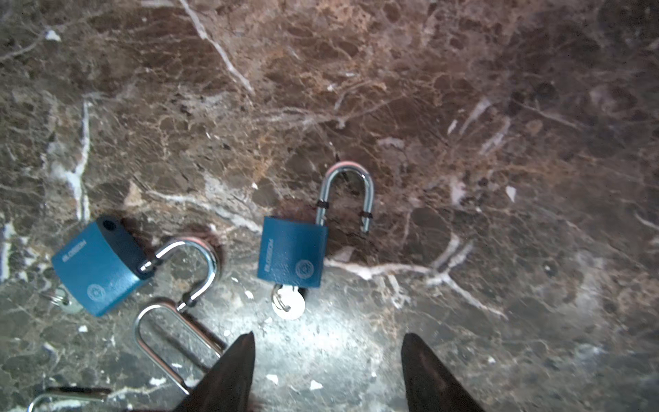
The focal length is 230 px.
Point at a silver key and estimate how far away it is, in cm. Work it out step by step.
Location: (288, 303)
Endpoints: (271, 302), (305, 303)
Apparent size = sqrt((305 - 271)^2 + (303 - 302)^2) = 34 px
Real size: about 2.0 cm
Depth = focal length * real size / apparent size = 230 * 2.0 / 34 = 13.5 cm
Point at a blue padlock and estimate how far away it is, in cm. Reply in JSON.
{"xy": [291, 251], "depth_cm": 13.0}
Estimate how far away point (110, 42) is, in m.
0.141
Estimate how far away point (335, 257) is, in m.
0.144
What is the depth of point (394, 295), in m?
0.144
